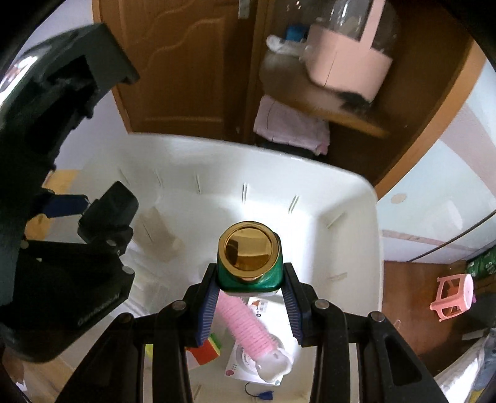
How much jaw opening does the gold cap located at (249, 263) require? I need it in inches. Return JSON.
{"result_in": 1.1}

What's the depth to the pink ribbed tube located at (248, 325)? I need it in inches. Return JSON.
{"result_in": 5.2}

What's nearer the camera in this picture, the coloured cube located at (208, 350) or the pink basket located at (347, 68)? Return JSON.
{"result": "coloured cube"}

